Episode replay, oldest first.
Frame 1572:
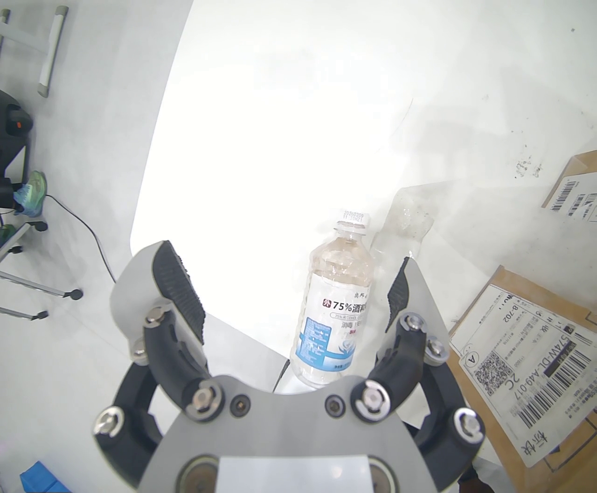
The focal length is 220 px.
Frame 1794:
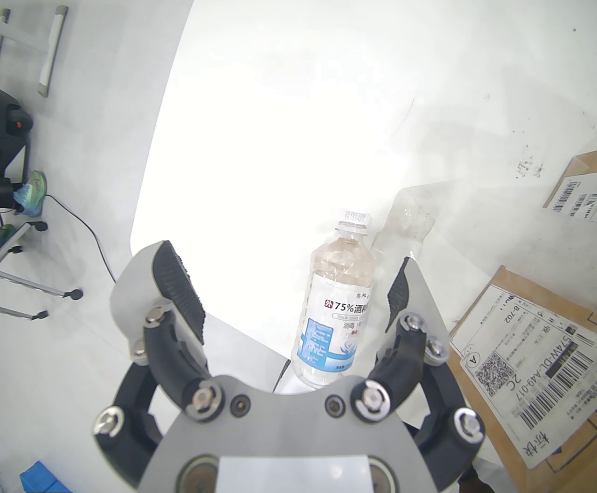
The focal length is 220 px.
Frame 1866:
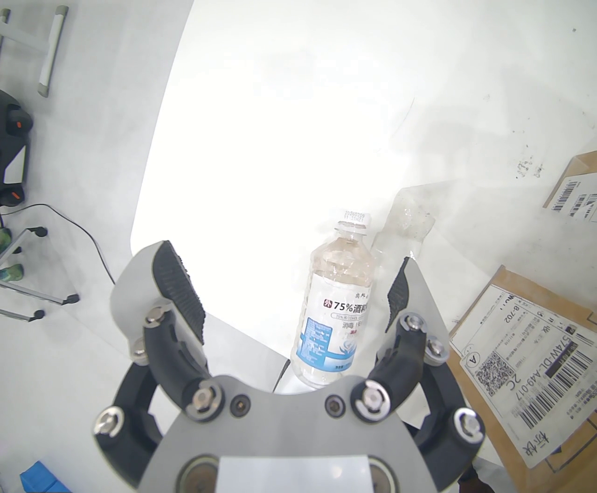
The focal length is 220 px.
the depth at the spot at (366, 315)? About 10.2 inches.
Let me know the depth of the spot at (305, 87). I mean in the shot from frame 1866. About 9.1 inches.
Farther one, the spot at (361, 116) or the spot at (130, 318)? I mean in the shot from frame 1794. The spot at (361, 116).
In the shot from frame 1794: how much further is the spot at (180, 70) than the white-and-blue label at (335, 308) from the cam About 2.3 inches.
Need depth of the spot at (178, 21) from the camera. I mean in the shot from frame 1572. About 33.2 inches.
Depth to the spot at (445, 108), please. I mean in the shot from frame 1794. About 8.0 inches.
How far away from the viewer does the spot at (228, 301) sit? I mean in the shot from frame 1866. About 11.9 inches.
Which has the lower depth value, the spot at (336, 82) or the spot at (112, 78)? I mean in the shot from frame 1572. The spot at (336, 82).
